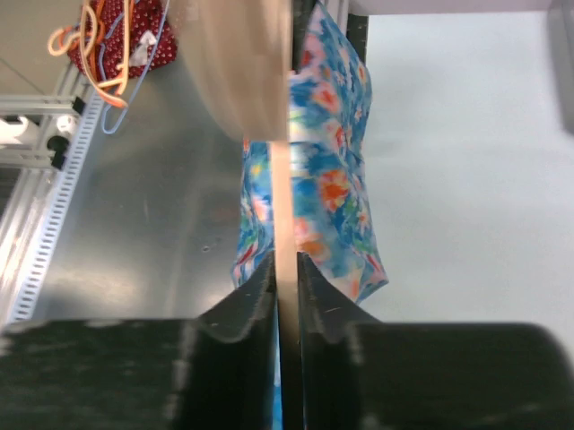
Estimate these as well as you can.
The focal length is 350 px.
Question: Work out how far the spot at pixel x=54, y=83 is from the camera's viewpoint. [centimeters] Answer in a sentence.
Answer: The estimated depth of the spot at pixel x=54, y=83 from the camera is 73.5 centimeters.

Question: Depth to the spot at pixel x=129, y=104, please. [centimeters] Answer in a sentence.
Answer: The spot at pixel x=129, y=104 sits 67.8 centimeters from the camera.

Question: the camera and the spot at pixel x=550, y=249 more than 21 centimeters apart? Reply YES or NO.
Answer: YES

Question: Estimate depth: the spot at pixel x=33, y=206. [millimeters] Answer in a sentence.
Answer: From the viewpoint of this photo, the spot at pixel x=33, y=206 is 633 millimeters away.

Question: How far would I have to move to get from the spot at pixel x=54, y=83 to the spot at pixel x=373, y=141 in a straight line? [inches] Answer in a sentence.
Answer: The Euclidean distance from the spot at pixel x=54, y=83 to the spot at pixel x=373, y=141 measures 26.4 inches.

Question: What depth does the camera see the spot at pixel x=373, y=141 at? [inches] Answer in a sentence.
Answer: The spot at pixel x=373, y=141 appears at a camera distance of 23.0 inches.

